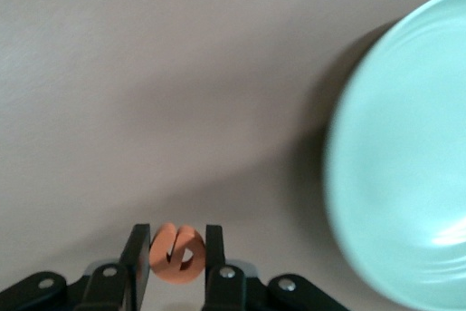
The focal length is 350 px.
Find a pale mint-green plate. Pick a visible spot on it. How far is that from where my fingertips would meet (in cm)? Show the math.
Where the fingertips would meet: at (179, 247), depth ≈ 16.4 cm
Pale mint-green plate: at (408, 158), depth ≈ 21.9 cm
Forward = object depth - fingertip depth = 21.9 - 16.4 = 5.5 cm
Right of the fingertips ≈ 14.1 cm
Down from the fingertips ≈ -3.5 cm
Distance = sqrt(forward^2 + right^2 + down^2) = sqrt(5.5^2 + 14.1^2 + (-3.5)^2) = 15.5 cm
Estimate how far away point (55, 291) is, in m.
0.107
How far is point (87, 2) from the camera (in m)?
0.188
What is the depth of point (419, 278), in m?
0.227
